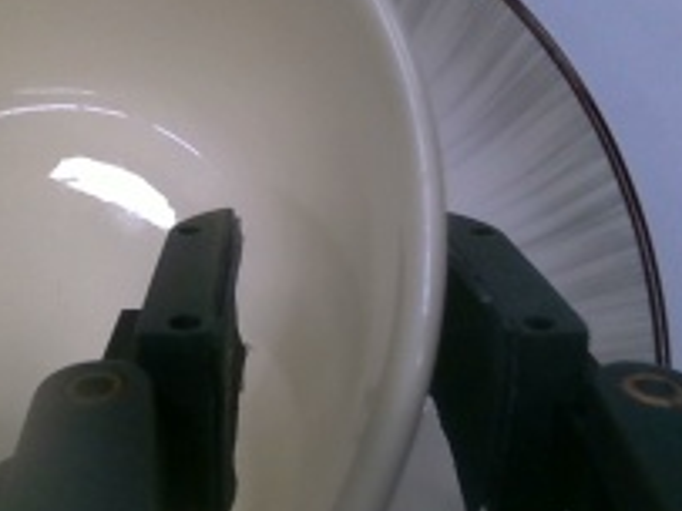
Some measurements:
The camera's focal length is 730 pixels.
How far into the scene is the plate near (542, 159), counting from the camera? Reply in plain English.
Looking through the camera, the plate near (542, 159) is about 12.6 cm away.
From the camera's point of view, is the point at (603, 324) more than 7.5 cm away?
Yep.
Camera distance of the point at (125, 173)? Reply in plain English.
The scene depth at the point at (125, 173) is 14.6 cm.
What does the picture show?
A dark gripper has its two fingers on either side of the rim of a glossy cream bowl, with a grey-streaked, dark-rimmed plate beneath it.
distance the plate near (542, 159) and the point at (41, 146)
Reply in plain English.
The segment joining the plate near (542, 159) and the point at (41, 146) has a length of 9.9 cm.
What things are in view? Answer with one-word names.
bowl, plate, gripper, table
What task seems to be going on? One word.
grasping
